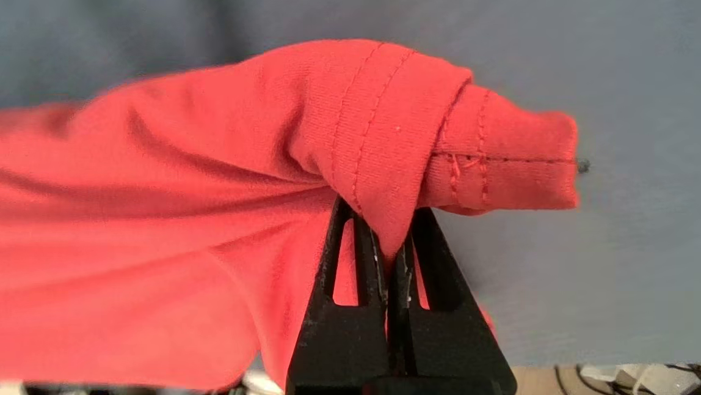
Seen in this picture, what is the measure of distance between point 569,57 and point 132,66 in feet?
0.489

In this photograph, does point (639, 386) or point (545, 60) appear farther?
point (639, 386)

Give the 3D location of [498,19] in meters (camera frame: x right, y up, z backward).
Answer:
(0.049, 0.058, -0.131)

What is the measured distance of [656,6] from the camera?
0.130 meters

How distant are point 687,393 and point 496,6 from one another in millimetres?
1155

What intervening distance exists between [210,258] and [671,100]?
18.5 centimetres

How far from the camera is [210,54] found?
132mm

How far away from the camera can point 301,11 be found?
129 mm

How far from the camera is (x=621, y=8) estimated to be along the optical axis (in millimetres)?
130

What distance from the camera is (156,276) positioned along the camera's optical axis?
0.562ft

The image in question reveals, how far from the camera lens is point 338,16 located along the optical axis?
0.129 metres

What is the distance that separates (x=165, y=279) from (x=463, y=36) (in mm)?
155

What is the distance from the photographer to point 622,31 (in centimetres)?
13.2

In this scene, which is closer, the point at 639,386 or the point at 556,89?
the point at 556,89

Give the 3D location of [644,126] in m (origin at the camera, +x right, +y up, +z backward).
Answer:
(0.105, 0.026, -0.143)

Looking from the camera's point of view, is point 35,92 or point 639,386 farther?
point 639,386

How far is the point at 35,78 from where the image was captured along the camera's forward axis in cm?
13.6

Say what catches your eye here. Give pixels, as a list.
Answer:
- garment [196, 192]
